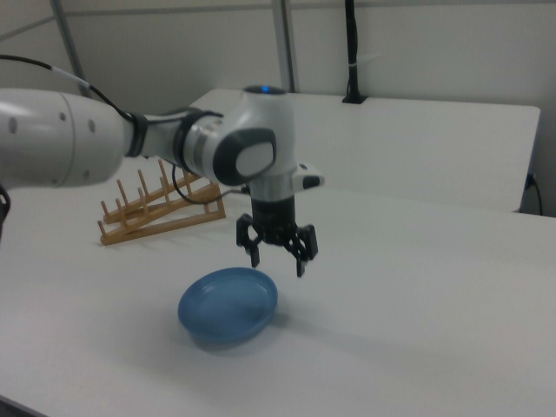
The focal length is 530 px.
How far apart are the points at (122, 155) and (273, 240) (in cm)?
37.0
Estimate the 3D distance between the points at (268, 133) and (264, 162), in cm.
4.4
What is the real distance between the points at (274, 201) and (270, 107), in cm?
17.3
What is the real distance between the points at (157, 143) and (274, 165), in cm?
18.2
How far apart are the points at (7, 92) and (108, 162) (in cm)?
12.3
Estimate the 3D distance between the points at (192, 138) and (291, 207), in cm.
21.4
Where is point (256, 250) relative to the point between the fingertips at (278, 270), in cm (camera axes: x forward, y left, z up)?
0.3, 4.0, 3.7
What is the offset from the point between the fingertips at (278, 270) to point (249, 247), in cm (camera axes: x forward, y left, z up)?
-1.6, 5.2, 4.5
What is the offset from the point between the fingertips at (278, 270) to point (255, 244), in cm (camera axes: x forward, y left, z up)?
-3.1, 4.0, 5.0
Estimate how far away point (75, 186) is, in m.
0.604
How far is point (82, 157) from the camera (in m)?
0.575
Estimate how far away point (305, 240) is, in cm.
89.9
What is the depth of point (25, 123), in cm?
53.2
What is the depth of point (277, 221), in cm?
88.1
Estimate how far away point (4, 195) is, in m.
0.517
